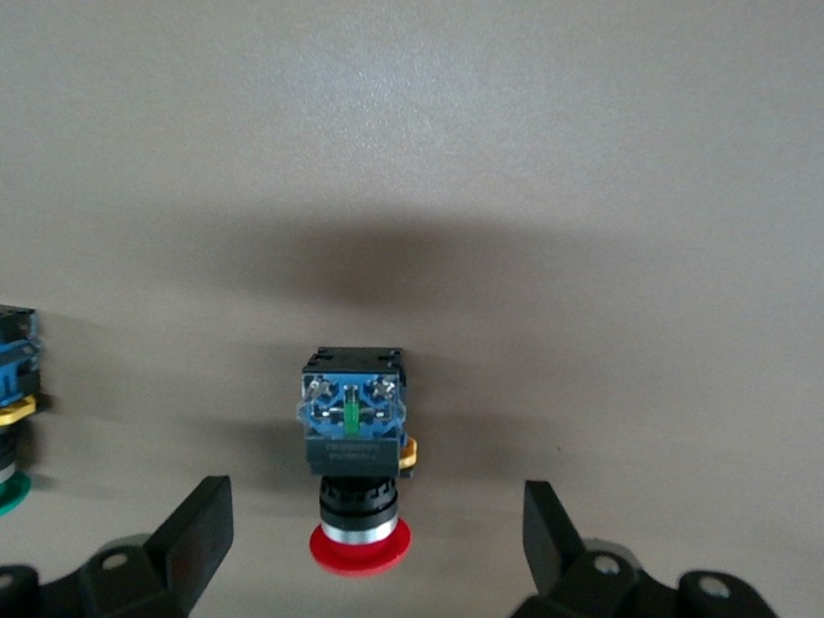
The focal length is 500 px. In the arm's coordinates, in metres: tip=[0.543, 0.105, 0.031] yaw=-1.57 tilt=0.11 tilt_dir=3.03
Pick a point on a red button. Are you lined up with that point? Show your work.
Red button: pixel (354, 437)
Where the gripper would land: (383, 481)
Error right in the image ≈ -0.009 m
Error up in the image ≈ 0.017 m
Image right, in the arm's axes = (cos(yaw), sin(yaw)) = (cos(-1.57), sin(-1.57)) = (0.001, -1.000)
Image up, in the arm's axes = (-sin(yaw), cos(yaw)) = (1.000, 0.001)
Move = error right * image right + error up * image up = -0.009 * (0.001, -1.000) + 0.017 * (1.000, 0.001) = (0.017, 0.009) m
New position = tip + move = (0.543, 0.105) + (0.017, 0.009) = (0.560, 0.114) m
Distance to move = sqrt(0.017^2 + 0.009^2) = 0.019 m
Lined up (within 0.02 m)? 0.019 < 0.02, so yes
